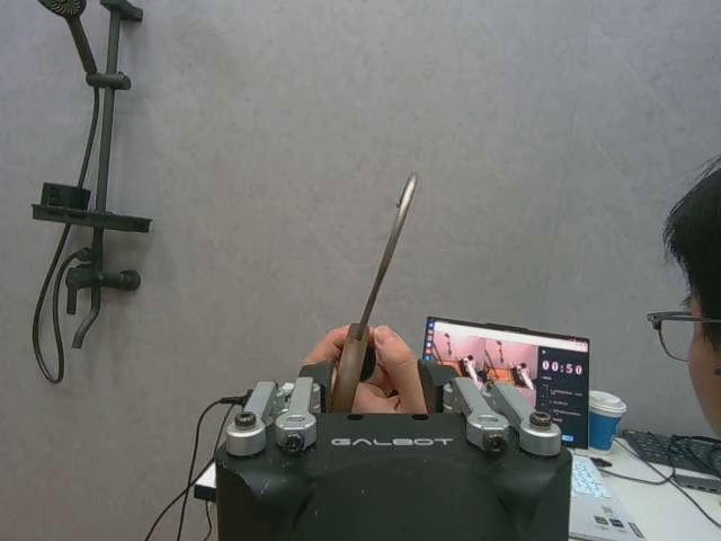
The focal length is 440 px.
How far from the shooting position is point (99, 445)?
4.272ft

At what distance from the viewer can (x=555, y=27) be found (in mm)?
1046

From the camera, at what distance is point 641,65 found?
3.368 feet

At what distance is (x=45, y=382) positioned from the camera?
1312 mm

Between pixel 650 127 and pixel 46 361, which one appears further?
pixel 46 361

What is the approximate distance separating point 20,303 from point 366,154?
1.112m

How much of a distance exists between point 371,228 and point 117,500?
43.74 inches

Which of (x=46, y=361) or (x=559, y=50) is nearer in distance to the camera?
(x=559, y=50)

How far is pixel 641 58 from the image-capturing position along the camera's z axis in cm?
102.5

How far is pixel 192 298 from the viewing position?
1228 mm

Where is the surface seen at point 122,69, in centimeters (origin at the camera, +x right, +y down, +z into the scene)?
(-64.4, -56.2, 120.7)

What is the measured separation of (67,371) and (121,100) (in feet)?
2.634

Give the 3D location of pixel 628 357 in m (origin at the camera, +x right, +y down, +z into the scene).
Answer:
(0.674, 0.210, 1.081)

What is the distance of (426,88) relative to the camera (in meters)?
1.098

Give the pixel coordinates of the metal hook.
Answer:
[389,254]

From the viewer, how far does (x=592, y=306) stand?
108.4cm

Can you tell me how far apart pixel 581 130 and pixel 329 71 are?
64.0cm
